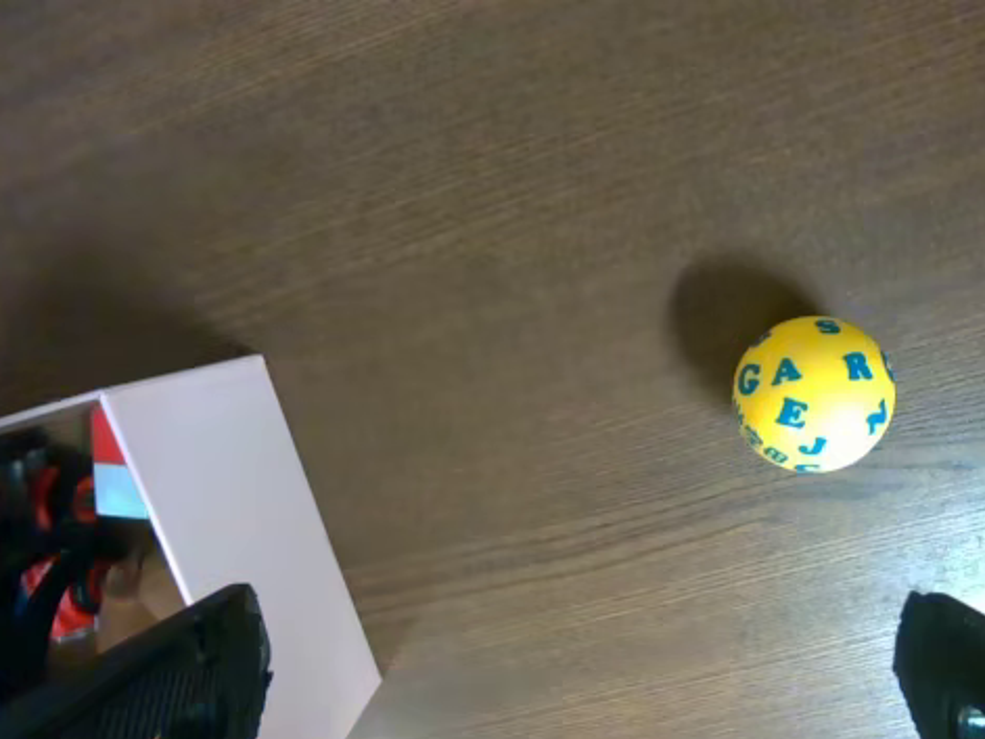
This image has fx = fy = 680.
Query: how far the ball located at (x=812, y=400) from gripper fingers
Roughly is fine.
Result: 7 inches
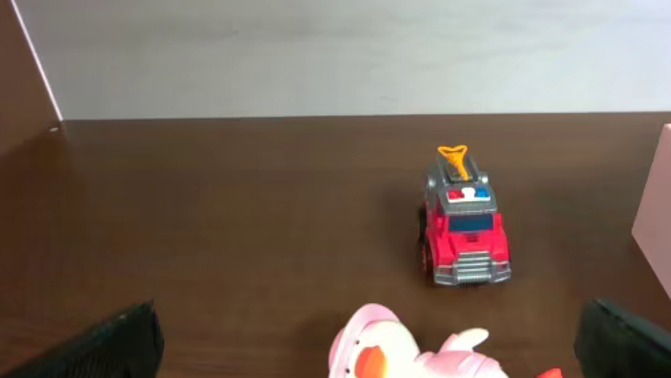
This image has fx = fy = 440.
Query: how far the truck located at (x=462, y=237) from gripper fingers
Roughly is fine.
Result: 9 inches
